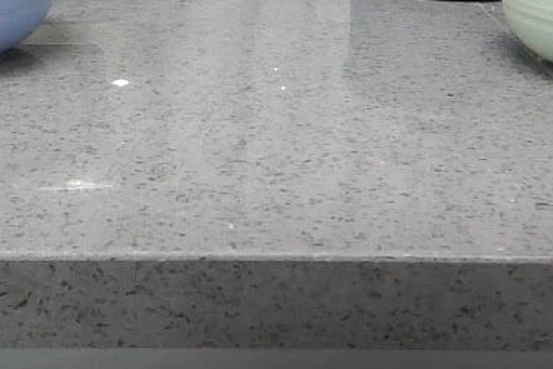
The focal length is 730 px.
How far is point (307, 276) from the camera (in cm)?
24.6
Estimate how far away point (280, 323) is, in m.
0.254
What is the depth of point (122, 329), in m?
0.255
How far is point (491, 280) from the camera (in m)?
0.247
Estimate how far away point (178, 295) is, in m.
0.250
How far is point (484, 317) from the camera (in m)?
0.253
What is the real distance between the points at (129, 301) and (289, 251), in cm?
5.8
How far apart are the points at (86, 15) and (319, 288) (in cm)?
40.4
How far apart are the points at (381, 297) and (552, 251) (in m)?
0.059
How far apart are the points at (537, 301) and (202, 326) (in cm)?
11.6
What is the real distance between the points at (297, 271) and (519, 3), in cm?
21.3
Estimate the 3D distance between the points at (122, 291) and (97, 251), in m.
0.017
